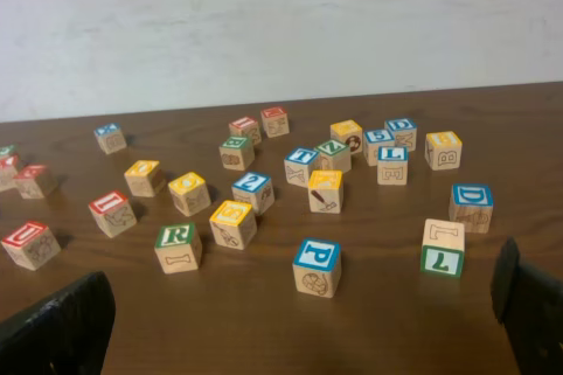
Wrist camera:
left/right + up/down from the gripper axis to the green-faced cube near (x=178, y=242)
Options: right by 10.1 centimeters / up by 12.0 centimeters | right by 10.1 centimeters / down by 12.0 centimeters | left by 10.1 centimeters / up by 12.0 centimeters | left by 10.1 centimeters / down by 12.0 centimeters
left by 10.1 centimeters / down by 12.0 centimeters
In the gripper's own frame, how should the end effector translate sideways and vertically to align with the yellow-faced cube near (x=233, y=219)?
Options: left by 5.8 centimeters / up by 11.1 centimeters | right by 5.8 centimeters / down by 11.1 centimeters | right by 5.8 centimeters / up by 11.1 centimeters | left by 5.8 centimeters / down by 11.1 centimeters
left by 5.8 centimeters / down by 11.1 centimeters
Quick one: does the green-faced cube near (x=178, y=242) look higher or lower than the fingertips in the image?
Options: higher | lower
higher
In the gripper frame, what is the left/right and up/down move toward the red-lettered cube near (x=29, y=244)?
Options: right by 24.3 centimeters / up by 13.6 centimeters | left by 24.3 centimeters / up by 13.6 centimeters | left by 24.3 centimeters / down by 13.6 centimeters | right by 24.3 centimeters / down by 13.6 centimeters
left by 24.3 centimeters / down by 13.6 centimeters
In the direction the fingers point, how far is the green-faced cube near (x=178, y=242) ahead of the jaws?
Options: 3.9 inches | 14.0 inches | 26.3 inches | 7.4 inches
7.4 inches
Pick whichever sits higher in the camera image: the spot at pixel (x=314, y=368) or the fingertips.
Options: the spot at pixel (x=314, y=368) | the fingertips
the fingertips
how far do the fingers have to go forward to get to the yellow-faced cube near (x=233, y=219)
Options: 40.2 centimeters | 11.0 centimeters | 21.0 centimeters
21.0 centimeters
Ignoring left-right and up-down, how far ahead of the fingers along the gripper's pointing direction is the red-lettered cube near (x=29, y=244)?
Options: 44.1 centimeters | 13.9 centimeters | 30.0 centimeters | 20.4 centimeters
20.4 centimeters
